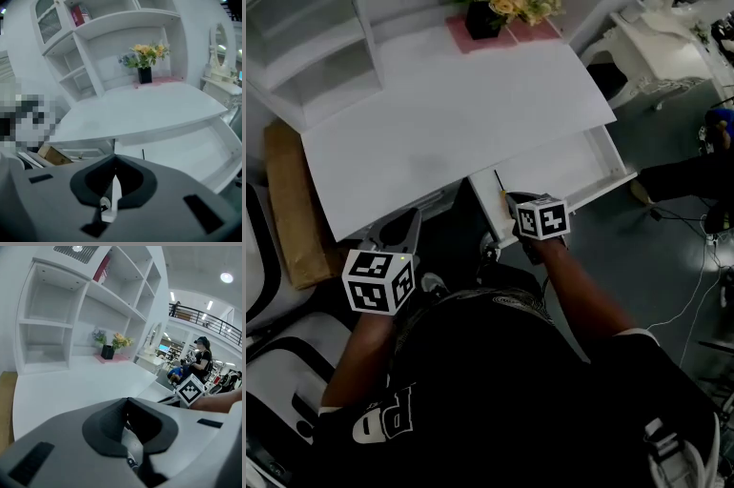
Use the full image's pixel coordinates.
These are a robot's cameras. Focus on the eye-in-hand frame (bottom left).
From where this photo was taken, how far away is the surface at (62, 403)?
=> The range from the camera to the surface at (62, 403) is 25.2 centimetres.
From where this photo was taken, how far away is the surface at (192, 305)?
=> The range from the camera to the surface at (192, 305) is 265.9 centimetres.
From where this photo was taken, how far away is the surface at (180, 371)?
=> The range from the camera to the surface at (180, 371) is 241.6 centimetres.
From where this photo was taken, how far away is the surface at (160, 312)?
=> The range from the camera to the surface at (160, 312) is 143.7 centimetres.
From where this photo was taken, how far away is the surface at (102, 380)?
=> The range from the camera to the surface at (102, 380) is 47.8 centimetres.
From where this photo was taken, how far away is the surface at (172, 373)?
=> The range from the camera to the surface at (172, 373) is 259.6 centimetres.
